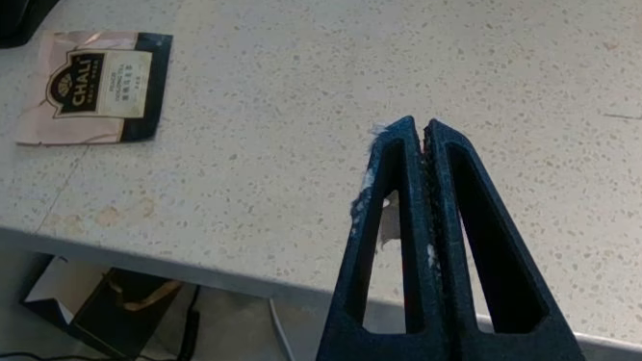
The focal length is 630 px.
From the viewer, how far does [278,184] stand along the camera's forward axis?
15.32 inches

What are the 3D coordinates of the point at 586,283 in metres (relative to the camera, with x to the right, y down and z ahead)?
(0.150, 0.058, 0.341)

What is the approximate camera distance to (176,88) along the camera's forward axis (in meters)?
0.43

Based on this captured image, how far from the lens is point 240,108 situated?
0.42 m

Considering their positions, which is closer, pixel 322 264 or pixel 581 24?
pixel 322 264

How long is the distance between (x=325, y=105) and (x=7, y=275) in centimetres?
72.6

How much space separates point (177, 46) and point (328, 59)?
4.33 inches

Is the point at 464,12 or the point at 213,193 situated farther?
the point at 464,12

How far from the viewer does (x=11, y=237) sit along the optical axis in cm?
40.7

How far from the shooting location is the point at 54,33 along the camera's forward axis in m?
0.46

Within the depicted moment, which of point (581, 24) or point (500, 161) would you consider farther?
point (581, 24)

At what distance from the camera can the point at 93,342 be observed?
3.589 ft

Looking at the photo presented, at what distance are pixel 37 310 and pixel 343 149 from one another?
796 millimetres

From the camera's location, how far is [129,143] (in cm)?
41.5

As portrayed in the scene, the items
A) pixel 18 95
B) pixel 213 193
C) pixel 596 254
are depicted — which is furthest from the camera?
pixel 18 95

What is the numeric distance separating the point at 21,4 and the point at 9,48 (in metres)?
0.03

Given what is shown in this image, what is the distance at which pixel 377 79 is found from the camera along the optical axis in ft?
1.39

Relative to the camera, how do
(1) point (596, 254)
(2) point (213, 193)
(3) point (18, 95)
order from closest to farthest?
1. (1) point (596, 254)
2. (2) point (213, 193)
3. (3) point (18, 95)

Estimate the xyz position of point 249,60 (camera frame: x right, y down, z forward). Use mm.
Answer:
(-50, -85, 440)

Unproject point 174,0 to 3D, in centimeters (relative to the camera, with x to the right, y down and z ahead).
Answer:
(-11.0, -13.7, 47.4)

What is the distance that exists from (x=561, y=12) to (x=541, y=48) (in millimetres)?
40

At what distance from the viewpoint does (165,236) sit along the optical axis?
382 millimetres

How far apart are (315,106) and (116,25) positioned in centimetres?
16.9
